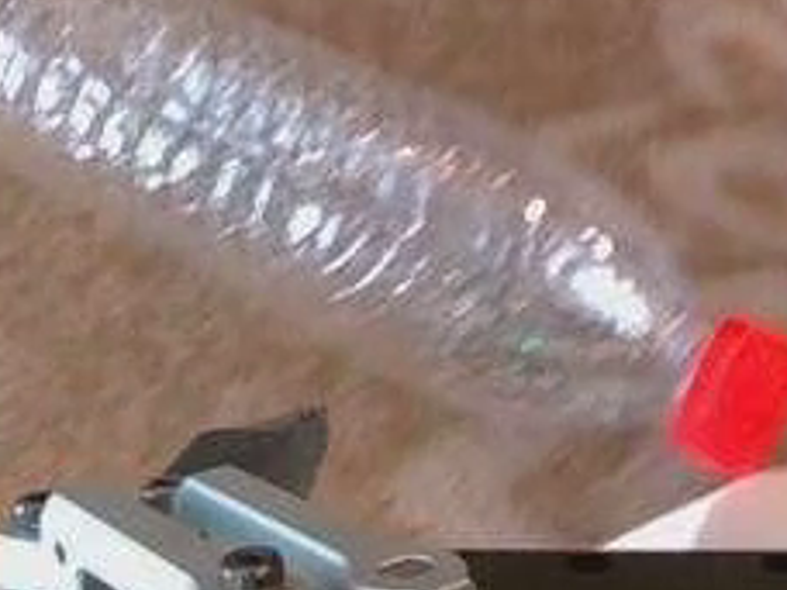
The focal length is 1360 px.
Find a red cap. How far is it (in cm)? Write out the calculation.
Position in the image: (740, 391)
Opposite edges: (707, 469), (772, 324)
Size in the image = √((772 - 707)² + (469 - 324)²) = 159 px
Real size ≈ 3.3 cm
Distance from the camera = focal length × real size / size in the image = 1360 × 3.3 / 159 = 28.2 cm
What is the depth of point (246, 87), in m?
0.307
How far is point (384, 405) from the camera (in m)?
0.325
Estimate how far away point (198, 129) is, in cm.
30.5
